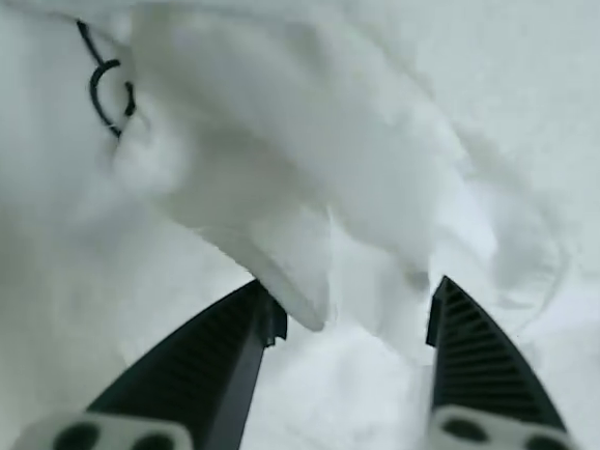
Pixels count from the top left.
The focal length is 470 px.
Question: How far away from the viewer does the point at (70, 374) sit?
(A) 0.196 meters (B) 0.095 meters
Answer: (A)

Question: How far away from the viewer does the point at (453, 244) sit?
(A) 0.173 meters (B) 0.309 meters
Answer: (A)

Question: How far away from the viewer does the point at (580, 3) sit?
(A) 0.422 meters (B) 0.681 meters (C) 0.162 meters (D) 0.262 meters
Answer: (C)

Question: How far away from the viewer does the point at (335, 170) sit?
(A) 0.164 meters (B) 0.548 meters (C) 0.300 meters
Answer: (A)

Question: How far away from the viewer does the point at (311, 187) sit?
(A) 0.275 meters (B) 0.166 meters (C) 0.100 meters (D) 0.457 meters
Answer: (B)

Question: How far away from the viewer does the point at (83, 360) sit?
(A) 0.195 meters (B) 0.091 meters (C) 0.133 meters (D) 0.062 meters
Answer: (A)

